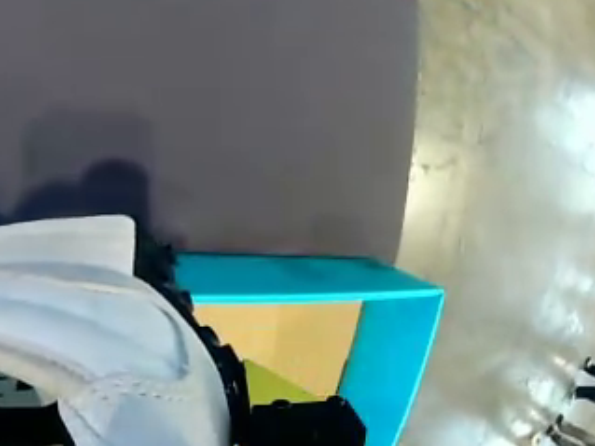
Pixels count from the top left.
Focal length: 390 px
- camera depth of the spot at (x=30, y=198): 34.4 cm
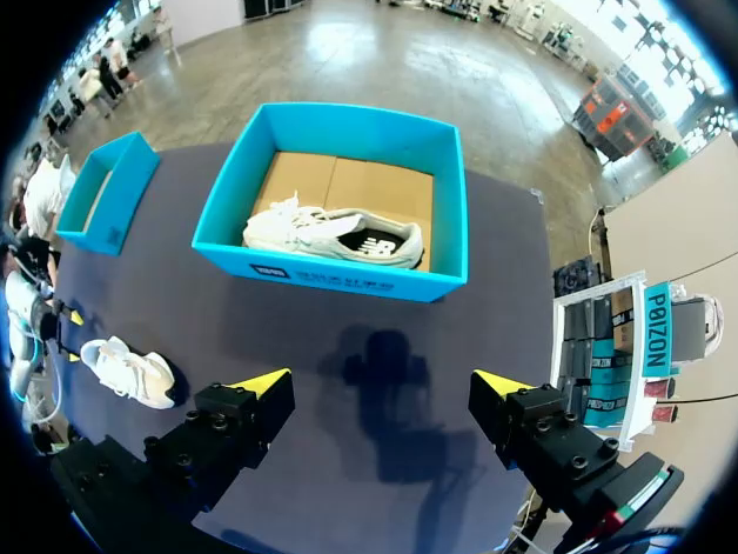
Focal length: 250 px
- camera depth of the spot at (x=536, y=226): 50.2 cm
